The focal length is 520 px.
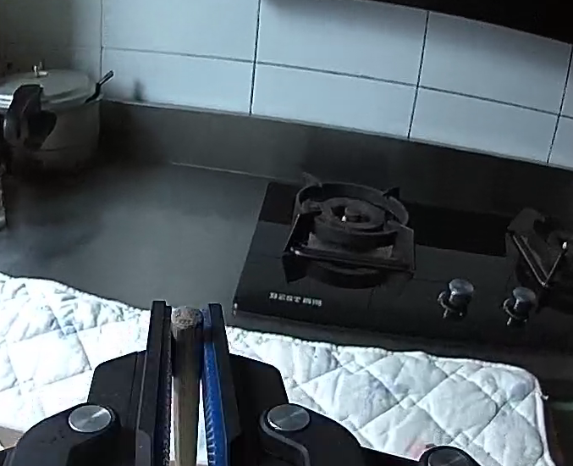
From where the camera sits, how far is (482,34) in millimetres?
923

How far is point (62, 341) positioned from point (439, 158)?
0.791 m

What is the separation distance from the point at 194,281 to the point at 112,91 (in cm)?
54.5

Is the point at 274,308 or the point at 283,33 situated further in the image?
the point at 283,33

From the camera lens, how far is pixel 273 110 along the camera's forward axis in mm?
1032

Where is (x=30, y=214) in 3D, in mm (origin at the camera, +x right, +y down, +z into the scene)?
(-419, -26, 788)

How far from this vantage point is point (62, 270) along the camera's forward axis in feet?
2.221

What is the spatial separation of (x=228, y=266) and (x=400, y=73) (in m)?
0.520

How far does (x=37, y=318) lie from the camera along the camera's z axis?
21.32 inches

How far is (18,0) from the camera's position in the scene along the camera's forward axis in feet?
3.099

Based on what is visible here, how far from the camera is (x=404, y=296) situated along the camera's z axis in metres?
0.755

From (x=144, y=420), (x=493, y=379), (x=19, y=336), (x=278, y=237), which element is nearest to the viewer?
(x=144, y=420)

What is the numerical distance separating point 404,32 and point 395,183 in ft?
0.983

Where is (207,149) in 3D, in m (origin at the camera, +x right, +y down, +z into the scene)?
(-0.159, -0.170, 1.047)

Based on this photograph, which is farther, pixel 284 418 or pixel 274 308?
pixel 274 308

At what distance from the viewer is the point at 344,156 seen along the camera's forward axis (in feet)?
3.405

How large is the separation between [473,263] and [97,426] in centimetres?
86.8

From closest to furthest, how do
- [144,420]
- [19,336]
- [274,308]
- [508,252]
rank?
[144,420] < [19,336] < [274,308] < [508,252]

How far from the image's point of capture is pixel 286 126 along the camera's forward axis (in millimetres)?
1020

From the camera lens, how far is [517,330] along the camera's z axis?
70.6 cm

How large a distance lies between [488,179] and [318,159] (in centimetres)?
36.3

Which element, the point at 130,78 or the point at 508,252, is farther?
the point at 130,78

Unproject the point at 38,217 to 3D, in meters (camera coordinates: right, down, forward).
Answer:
(-0.404, -0.022, 0.786)
